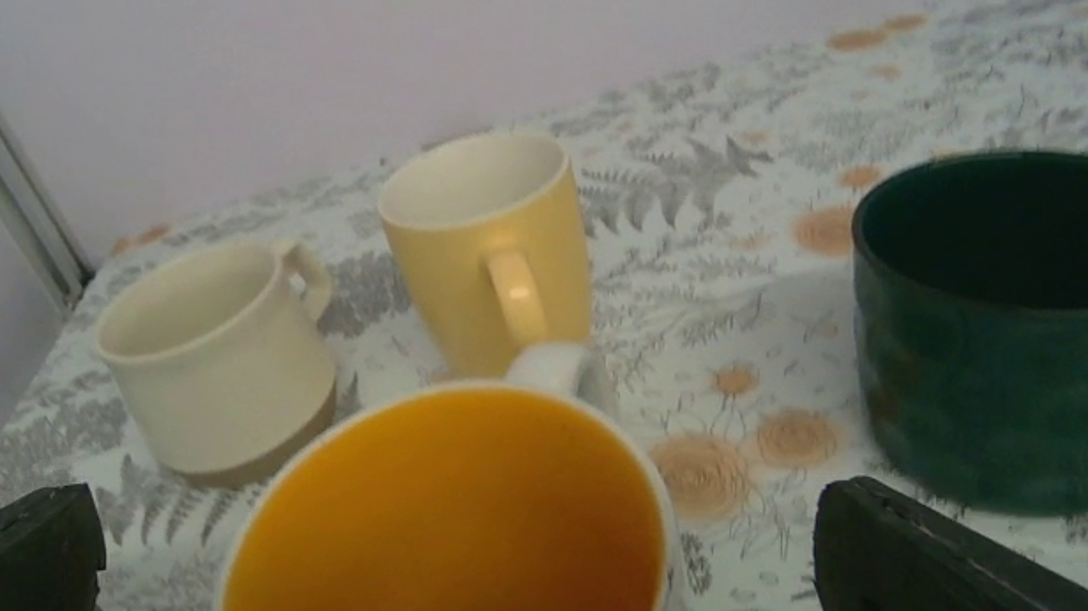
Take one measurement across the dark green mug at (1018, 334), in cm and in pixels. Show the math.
Physical span ~ 11.4 cm
Edge pixels: (1018, 152), (1018, 512)
Span in the image = 512 - 152 = 360 px
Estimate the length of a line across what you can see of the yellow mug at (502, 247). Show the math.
Physical span ~ 7.4 cm
Edge pixels: (407, 284), (581, 217)
Span in the image = sqrt((581 - 407)**2 + (284 - 217)**2) = 186 px
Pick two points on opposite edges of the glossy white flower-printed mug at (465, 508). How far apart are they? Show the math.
Physical span ~ 8.4 cm
Edge pixels: (255, 508), (670, 508)
Span in the image = 670 - 255 = 415 px
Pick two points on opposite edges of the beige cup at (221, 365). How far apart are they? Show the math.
Physical span ~ 9.1 cm
Edge pixels: (132, 412), (320, 315)
Span in the image = sqrt((320 - 132)**2 + (412 - 315)**2) = 212 px
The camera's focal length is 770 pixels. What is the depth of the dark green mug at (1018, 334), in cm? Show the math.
Depth = focal length * physical span / span in the image = 770 * 11.4 / 360 = 24.4 cm
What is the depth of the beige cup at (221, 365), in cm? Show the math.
Depth = focal length * physical span / span in the image = 770 * 9.1 / 212 = 33.1 cm
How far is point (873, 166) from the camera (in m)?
0.421
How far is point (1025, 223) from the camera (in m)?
0.255
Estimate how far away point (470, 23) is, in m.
0.580
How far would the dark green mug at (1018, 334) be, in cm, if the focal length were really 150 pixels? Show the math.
Depth = focal length * physical span / span in the image = 150 * 11.4 / 360 = 4.8 cm
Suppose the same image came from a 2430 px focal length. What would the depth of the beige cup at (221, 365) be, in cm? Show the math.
Depth = focal length * physical span / span in the image = 2430 * 9.1 / 212 = 104.3 cm
